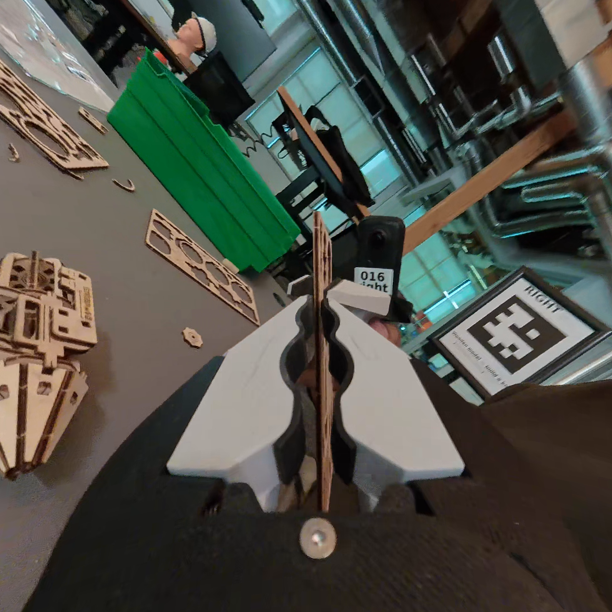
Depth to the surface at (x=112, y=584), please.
About 0.044 metres
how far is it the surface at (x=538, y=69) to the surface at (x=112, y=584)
About 3.148 metres
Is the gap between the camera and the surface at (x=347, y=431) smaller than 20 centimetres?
Yes
